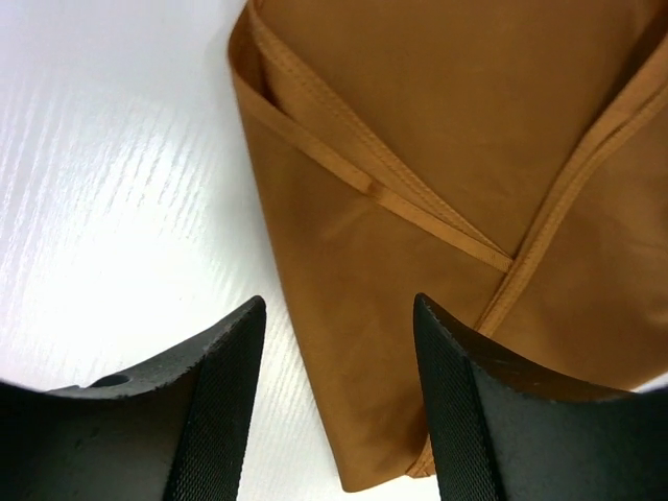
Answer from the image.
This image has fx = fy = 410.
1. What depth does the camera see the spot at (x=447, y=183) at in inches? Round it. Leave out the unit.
8
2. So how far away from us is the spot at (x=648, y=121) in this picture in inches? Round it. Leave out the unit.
9
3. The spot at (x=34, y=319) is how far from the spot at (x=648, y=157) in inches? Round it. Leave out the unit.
13
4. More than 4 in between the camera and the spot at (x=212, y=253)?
Yep.
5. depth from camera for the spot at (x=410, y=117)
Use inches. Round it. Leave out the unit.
8
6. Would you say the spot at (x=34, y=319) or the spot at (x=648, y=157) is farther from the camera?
spot at (x=648, y=157)
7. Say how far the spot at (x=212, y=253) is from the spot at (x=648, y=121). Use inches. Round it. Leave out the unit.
10
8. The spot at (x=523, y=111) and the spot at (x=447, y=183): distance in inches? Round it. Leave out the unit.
2
